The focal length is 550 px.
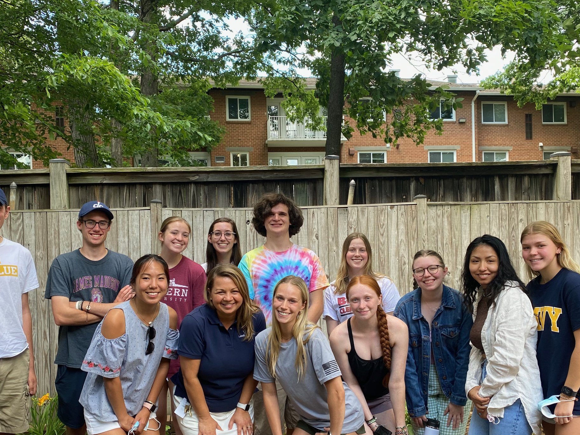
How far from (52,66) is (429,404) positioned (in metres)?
6.62

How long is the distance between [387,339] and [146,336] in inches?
56.2

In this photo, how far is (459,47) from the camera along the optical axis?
11.2 meters

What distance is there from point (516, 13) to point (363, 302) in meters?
9.35

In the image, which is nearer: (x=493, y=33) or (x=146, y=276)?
(x=146, y=276)

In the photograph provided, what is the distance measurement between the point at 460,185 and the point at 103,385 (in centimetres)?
428

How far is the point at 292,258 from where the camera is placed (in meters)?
3.77

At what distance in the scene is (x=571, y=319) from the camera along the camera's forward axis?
285cm

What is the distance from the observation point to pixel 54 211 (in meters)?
5.13

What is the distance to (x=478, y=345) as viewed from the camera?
10.5ft

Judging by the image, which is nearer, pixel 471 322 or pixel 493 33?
pixel 471 322

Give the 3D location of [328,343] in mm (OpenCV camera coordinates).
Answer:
(225, 739, 3191)

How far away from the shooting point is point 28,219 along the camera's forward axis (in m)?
5.10

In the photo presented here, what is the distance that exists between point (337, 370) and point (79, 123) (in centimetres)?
779

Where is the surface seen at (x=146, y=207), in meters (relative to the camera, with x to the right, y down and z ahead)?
(-1.41, -0.10, 5.37)

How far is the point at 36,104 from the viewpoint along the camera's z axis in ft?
27.0

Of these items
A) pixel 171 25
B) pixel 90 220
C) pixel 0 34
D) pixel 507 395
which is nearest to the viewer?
pixel 507 395

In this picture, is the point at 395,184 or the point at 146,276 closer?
the point at 146,276

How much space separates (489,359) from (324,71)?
38.0 ft

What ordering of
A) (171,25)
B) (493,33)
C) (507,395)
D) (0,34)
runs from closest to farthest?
(507,395)
(0,34)
(493,33)
(171,25)

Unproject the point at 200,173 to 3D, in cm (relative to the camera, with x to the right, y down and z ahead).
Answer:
(-91, -44, 554)

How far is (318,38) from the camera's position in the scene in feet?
35.9

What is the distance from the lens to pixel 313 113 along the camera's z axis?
16.7 m
